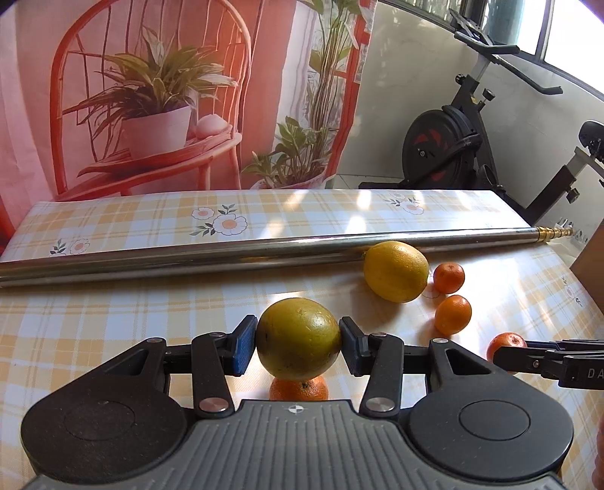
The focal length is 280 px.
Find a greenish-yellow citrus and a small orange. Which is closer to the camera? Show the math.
Greenish-yellow citrus: at (298, 338), depth: about 12.2 cm
Small orange: at (299, 389), depth: about 15.8 cm
Comparison: 12.2 < 15.8
Closer: greenish-yellow citrus
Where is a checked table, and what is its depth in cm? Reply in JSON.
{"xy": [113, 320], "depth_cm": 19.8}
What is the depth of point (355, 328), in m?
0.125
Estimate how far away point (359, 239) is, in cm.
27.6
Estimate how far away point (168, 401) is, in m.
0.058
